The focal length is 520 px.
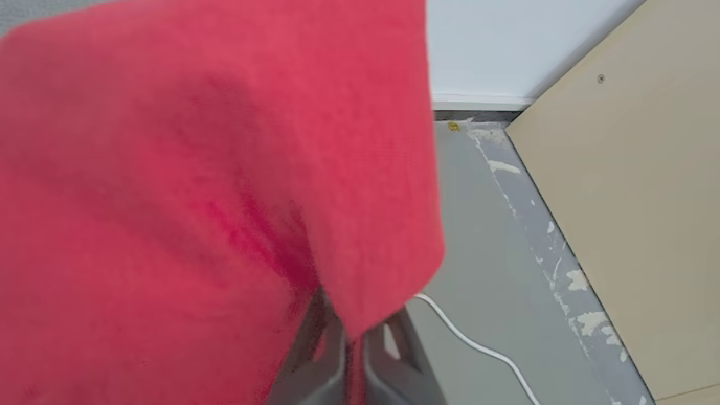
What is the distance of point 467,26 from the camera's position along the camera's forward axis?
70.5 centimetres

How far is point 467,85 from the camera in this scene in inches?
31.68

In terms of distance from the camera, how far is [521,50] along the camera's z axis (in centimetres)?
78.7

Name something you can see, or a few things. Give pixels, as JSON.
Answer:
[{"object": "white cable", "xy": [536, 403]}]

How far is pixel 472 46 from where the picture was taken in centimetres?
73.9

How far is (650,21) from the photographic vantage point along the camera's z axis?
2.446 feet

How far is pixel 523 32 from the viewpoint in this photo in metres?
0.76

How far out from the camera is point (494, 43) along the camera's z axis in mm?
755
